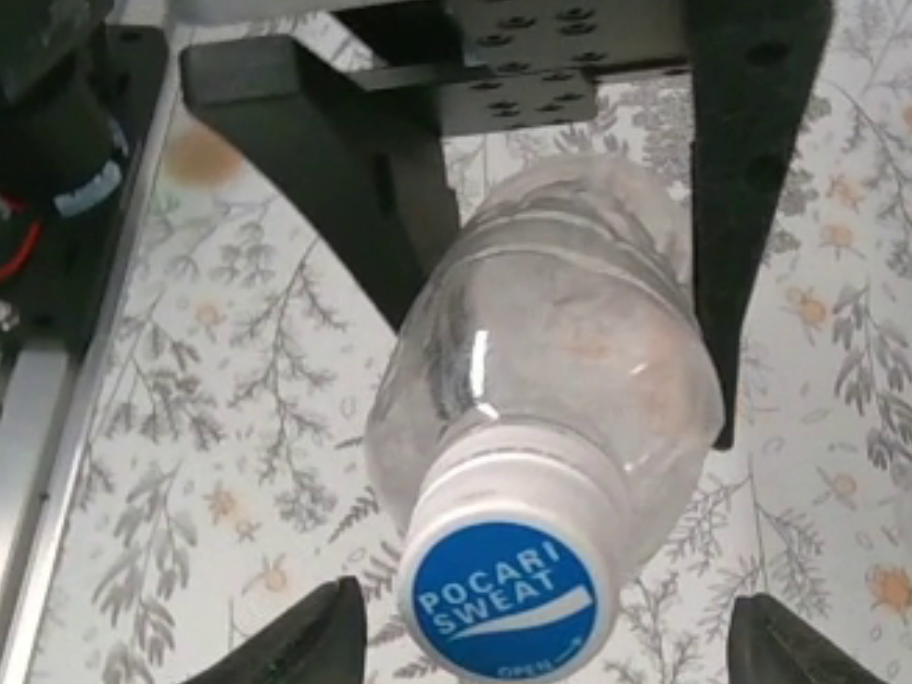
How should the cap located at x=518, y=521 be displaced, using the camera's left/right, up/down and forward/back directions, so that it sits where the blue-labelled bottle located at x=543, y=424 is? right: 0 cm / up: 1 cm / forward: 2 cm
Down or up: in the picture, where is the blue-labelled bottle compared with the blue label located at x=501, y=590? up
